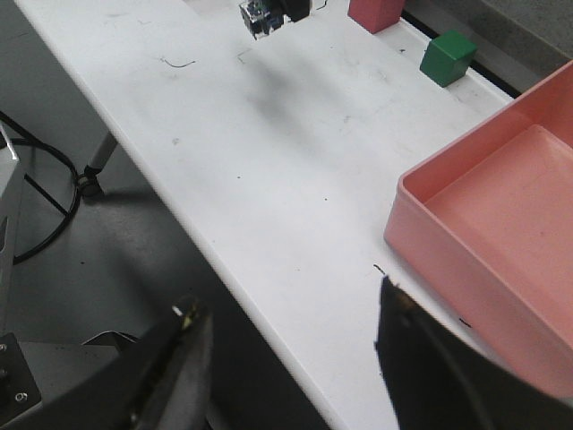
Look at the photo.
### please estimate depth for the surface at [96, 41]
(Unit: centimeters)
62.6 centimeters

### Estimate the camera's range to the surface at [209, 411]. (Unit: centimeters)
103.7 centimeters

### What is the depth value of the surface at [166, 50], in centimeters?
62.8 centimeters

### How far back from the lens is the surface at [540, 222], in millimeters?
505 millimeters

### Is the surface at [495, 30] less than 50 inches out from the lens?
yes

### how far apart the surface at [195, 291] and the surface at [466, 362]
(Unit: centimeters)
116.5 centimeters

